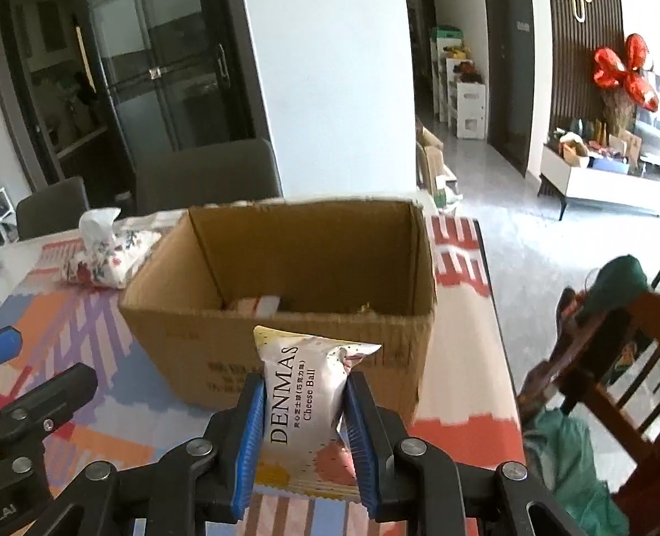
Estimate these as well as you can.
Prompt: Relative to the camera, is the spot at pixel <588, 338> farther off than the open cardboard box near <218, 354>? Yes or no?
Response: yes

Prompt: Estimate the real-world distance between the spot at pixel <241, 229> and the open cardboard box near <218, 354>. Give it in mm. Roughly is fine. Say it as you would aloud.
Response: one hundred forty-six millimetres

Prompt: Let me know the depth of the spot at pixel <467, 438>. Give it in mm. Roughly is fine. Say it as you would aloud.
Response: two hundred sixty-five millimetres

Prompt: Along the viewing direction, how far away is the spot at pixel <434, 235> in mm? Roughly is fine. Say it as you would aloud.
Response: five hundred twenty-three millimetres

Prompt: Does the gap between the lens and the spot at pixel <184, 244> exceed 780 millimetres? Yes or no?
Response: no

